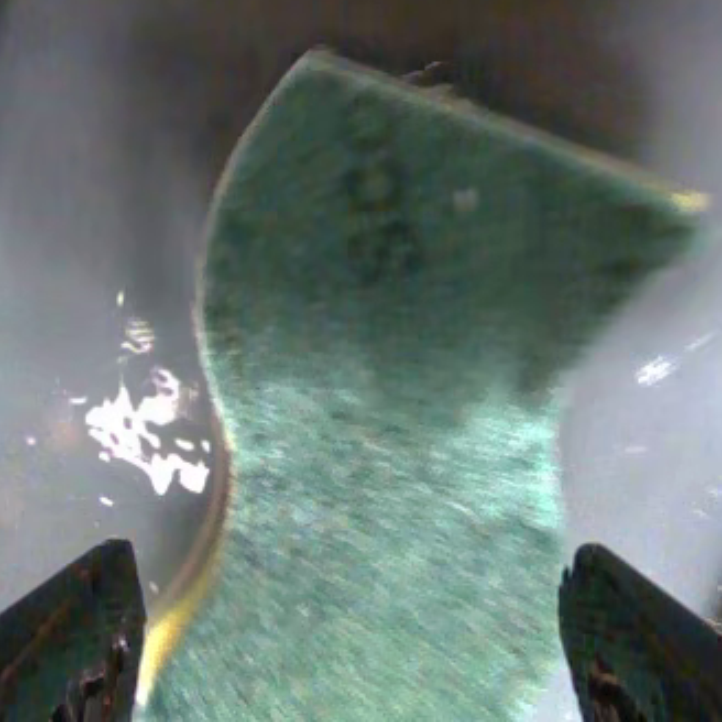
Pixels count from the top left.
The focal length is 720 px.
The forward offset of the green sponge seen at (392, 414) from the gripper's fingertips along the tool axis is 29 millimeters.
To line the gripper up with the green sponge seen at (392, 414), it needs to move 7 millimeters right.
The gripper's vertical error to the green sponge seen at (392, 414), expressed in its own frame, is 7 millimeters up.
